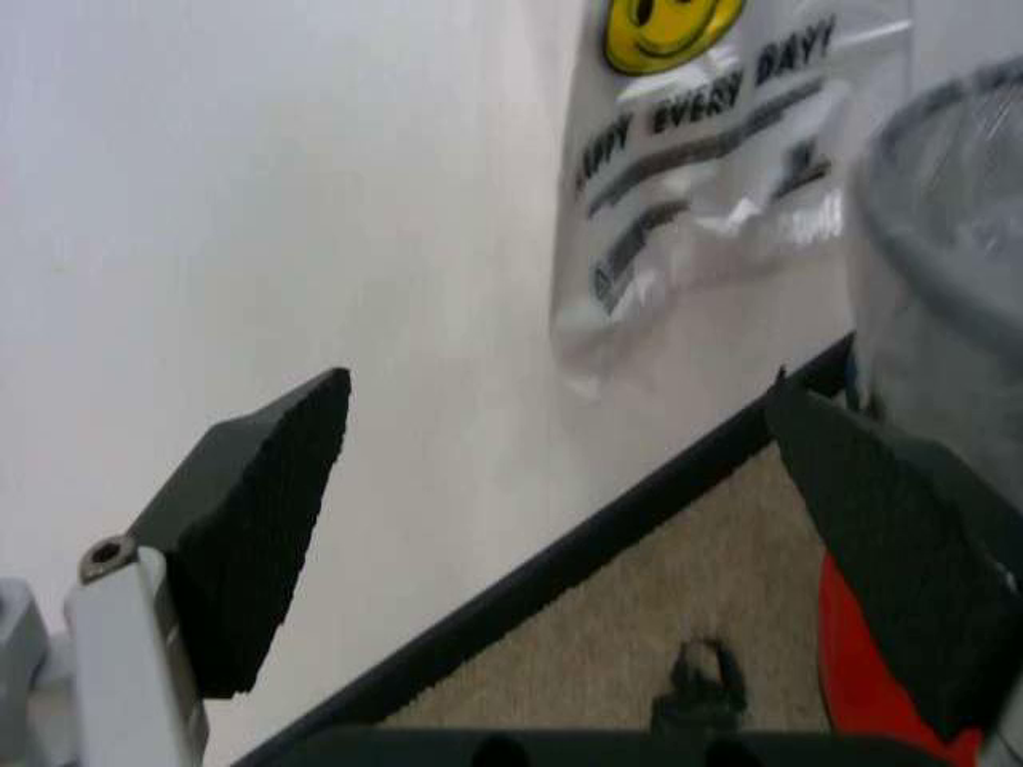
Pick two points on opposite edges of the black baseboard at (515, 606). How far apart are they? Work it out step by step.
Real size ≈ 4.6 cm
Edges: (499, 582), (525, 619)
Size in the image = √((525 − 499)² + (619 − 582)²) = 45 px
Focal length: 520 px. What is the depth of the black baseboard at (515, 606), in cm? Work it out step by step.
Distance from the camera = focal length × real size ÷ size in the image = 520 × 4.6 ÷ 45 = 53.2 cm
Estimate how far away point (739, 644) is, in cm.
45.0
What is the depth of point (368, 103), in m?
0.321
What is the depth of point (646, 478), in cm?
52.0
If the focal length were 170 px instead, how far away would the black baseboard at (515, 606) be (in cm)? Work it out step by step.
Distance from the camera = focal length × real size ÷ size in the image = 170 × 4.6 ÷ 45 = 17.4 cm
